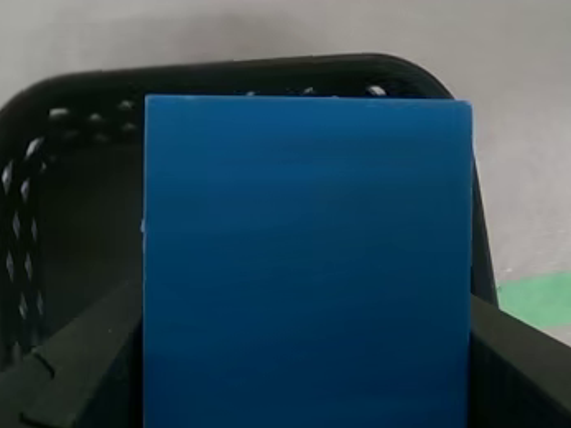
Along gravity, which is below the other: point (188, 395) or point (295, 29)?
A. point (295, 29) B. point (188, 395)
A. point (295, 29)
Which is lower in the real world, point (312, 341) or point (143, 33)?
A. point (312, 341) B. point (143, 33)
B. point (143, 33)
